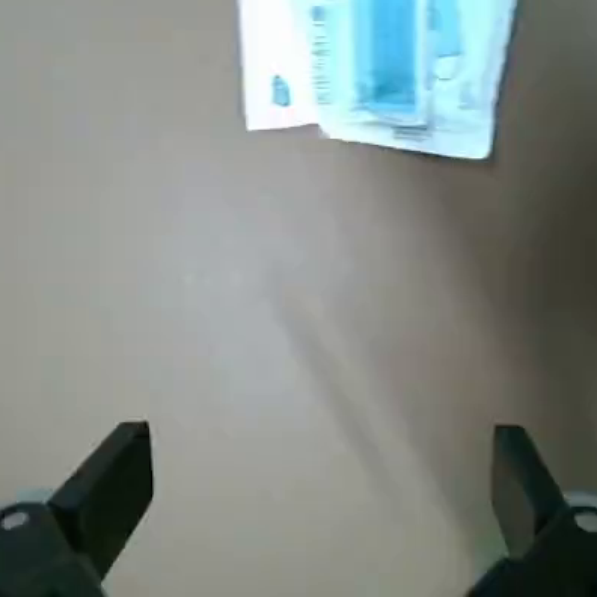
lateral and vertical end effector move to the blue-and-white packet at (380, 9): Right: 0.8in / up: 7.6in
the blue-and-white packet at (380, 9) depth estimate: 17.9in
